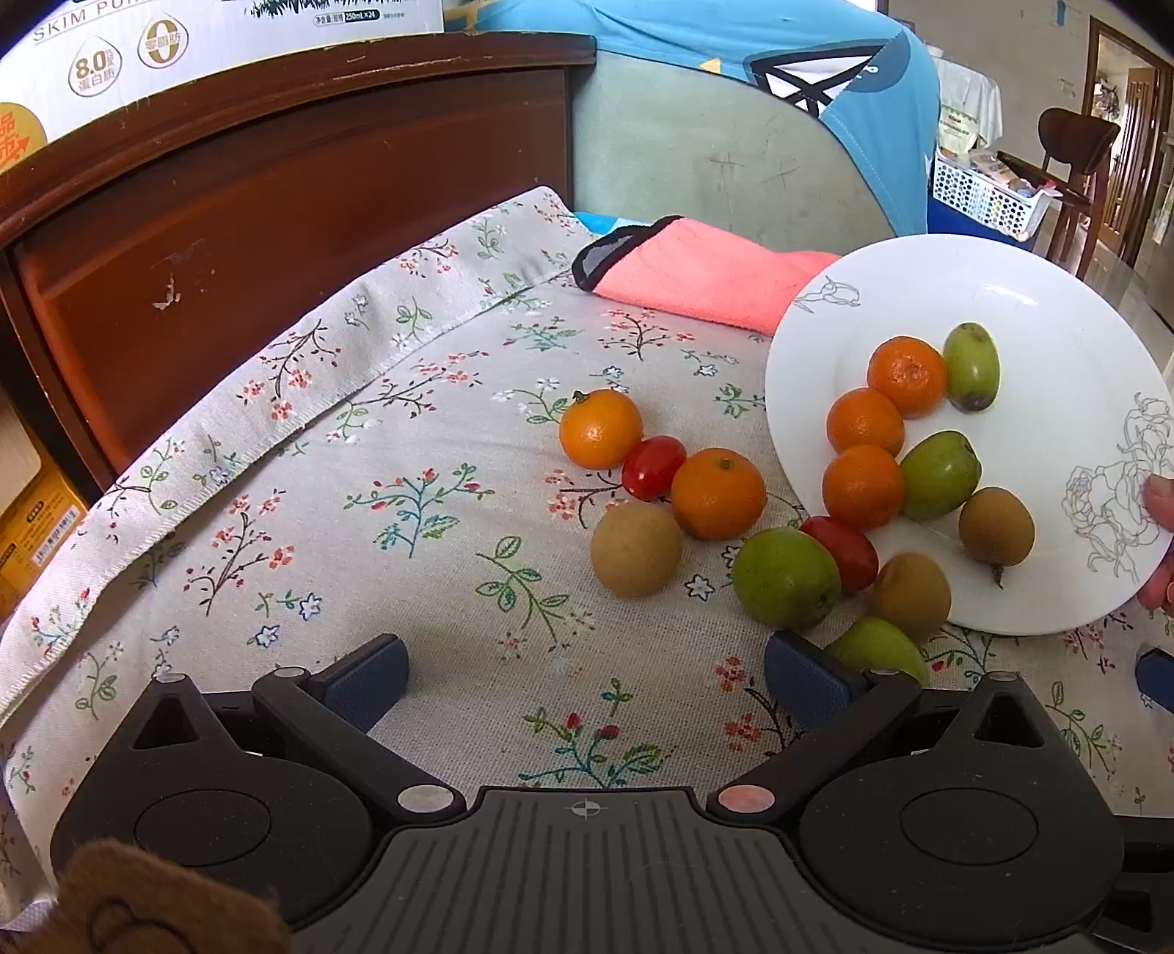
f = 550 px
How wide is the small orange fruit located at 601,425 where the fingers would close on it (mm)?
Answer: 31 mm
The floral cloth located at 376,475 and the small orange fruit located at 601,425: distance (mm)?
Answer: 93 mm
